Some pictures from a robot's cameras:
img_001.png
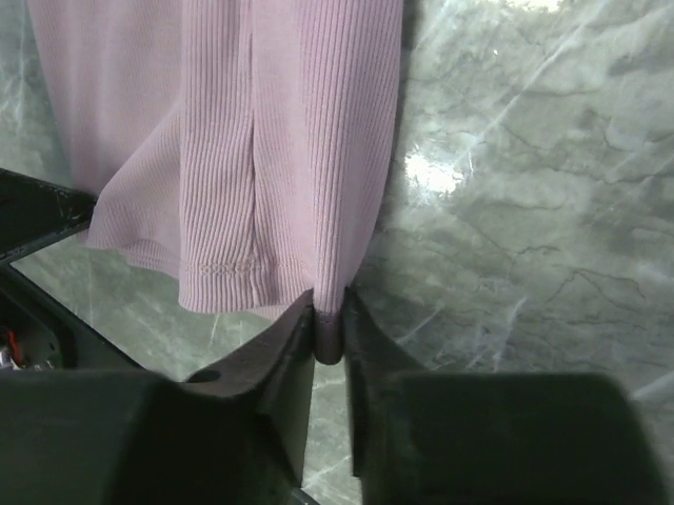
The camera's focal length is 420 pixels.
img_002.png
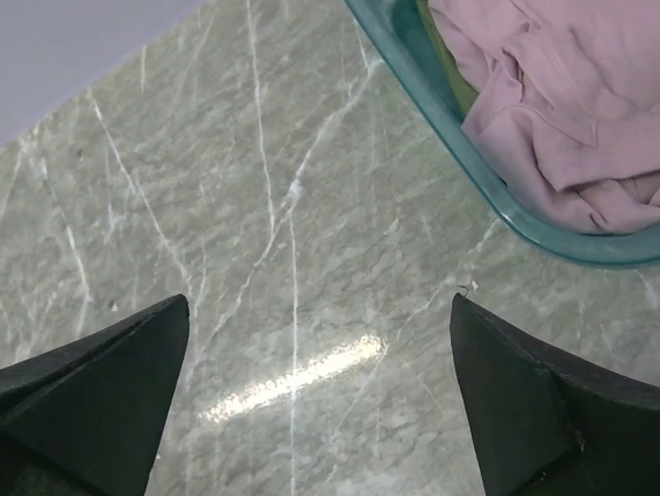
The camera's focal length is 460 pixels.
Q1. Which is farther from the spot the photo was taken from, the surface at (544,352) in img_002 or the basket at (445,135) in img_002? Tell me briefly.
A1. The more distant is the basket at (445,135) in img_002.

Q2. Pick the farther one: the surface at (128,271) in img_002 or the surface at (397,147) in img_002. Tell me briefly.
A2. The surface at (128,271) in img_002 is the more distant one.

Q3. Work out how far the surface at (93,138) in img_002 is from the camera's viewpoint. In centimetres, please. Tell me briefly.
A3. Approximately 54.4 cm.

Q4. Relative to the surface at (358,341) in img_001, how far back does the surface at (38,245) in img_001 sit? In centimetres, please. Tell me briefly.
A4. Around 8.9 cm, I think.

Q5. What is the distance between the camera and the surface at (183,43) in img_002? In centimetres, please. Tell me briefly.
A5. It's about 52.5 cm away.

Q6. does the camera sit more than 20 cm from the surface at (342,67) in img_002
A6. Yes.

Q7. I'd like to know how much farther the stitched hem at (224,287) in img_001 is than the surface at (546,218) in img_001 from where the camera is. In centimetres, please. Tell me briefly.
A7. Depth difference is 4.5 cm.

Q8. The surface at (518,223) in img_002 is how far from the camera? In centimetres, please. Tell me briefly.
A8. About 28.0 cm.

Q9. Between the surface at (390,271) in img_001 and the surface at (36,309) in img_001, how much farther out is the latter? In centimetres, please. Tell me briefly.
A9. It's 15.3 cm deeper.

